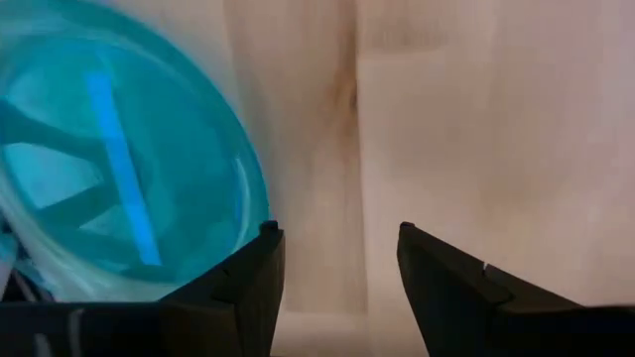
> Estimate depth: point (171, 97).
~13.3 cm
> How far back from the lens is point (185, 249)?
~16.7 cm
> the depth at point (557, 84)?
~10.8 cm
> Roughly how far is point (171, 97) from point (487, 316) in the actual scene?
~13.2 cm
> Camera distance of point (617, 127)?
~11.1 cm
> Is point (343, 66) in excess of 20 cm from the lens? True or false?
false
